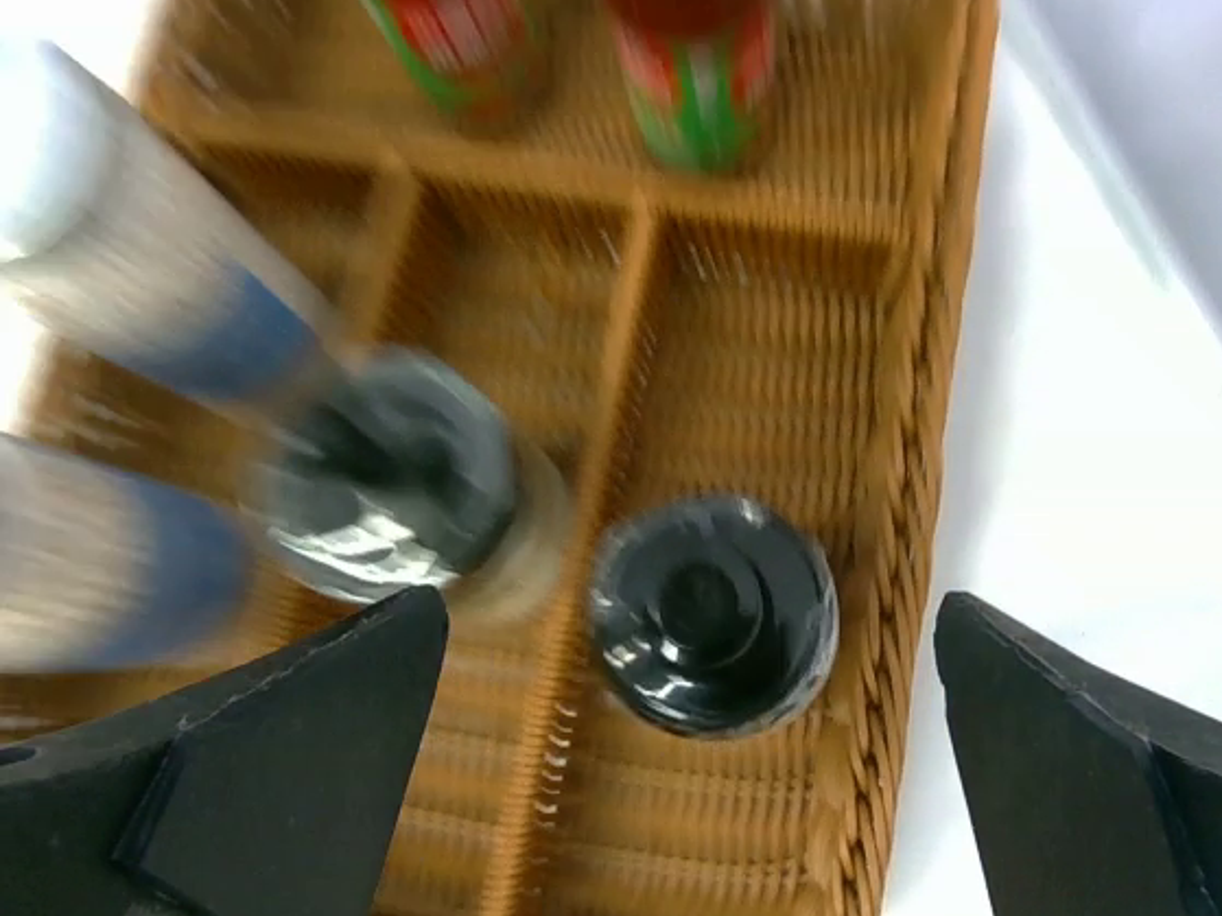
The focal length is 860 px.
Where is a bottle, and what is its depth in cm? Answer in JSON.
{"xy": [123, 250], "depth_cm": 20.5}
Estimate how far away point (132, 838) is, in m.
0.073
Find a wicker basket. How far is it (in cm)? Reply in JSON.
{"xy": [746, 333], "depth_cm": 32.9}
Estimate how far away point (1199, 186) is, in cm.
34.7
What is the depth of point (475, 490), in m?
0.206
